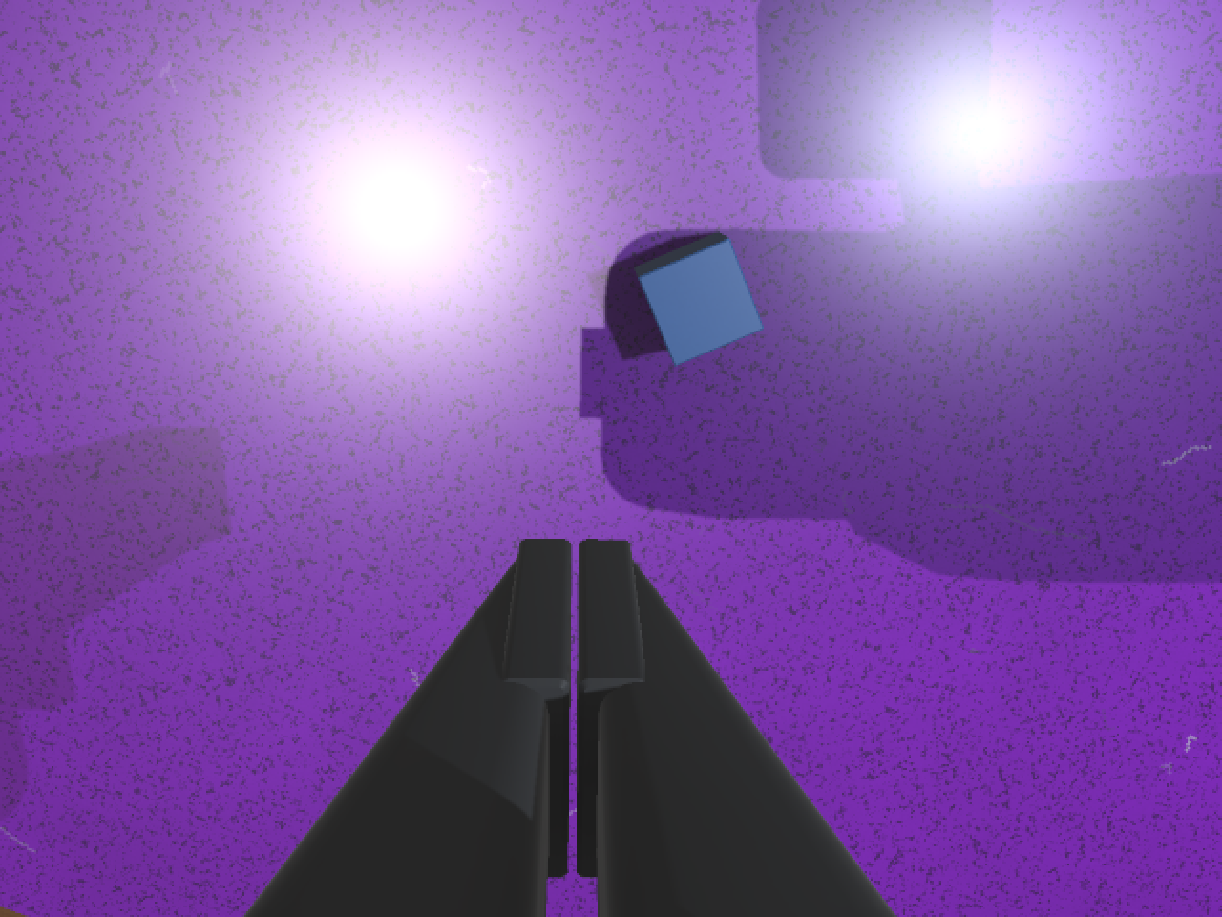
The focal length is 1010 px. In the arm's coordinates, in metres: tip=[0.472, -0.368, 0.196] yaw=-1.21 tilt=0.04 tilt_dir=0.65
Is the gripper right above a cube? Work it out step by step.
Cube: at (699, 297)
Going straight down, the gripper lands at: (583, 381)
Gap right in the picture ≈ 0.025 m
Gap up in the picture ≈ 0.023 m
Picture right, in the arm's axes = (cos(yaw), sin(yaw)) = (cos(-1.21), sin(-1.21)) = (0.353, -0.936)
Picture up, in the arm's axes = (-sin(yaw), cos(yaw)) = (0.936, 0.353)
Move = gap right * picture right + gap up * picture up = 0.025 * (0.353, -0.936) + 0.023 * (0.936, 0.353) = (0.030, -0.015) m
New position = tip + move = (0.472, -0.368) + (0.030, -0.015) = (0.502, -0.383) m
Length of the move = sqrt(0.030^2 + (-0.015)^2) = 0.034 m
Lined up (within 0.02 m)? 0.034 >= 0.02, so no
